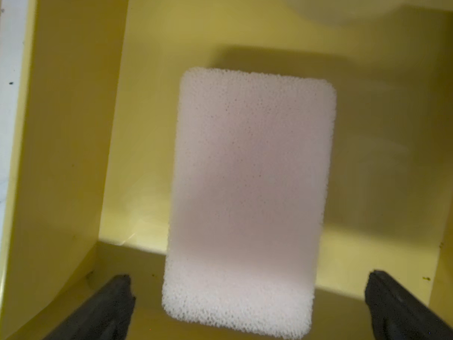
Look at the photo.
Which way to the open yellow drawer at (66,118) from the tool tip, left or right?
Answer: Left
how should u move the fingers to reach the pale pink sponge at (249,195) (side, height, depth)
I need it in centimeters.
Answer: 0.0 cm to the right, 1.6 cm up, 3.0 cm forward
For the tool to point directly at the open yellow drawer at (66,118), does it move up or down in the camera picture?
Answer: Up
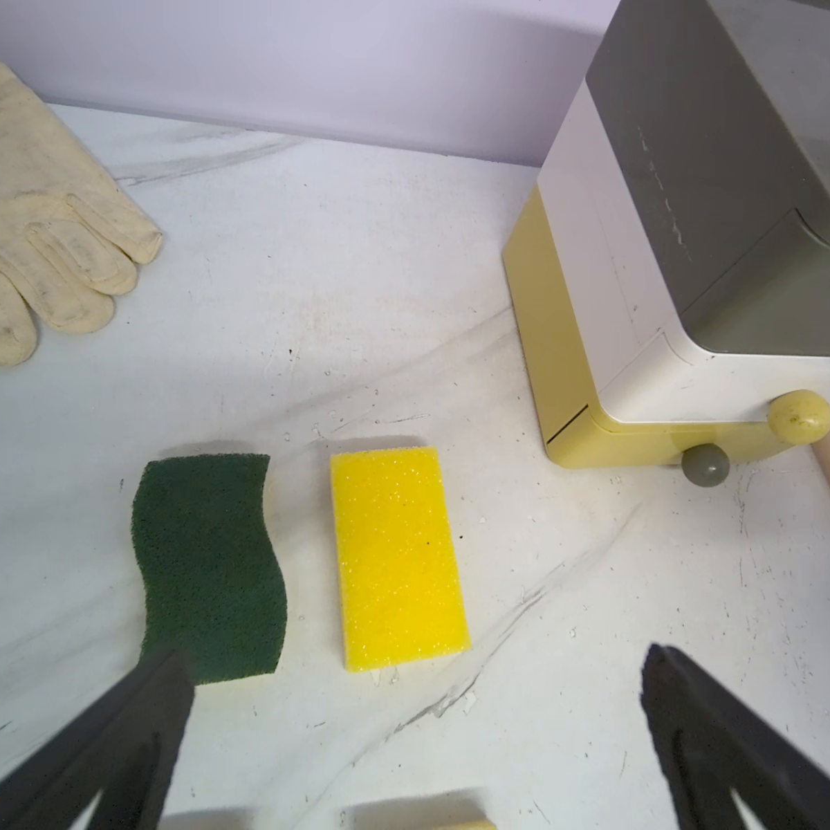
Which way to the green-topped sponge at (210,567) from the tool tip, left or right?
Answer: Left
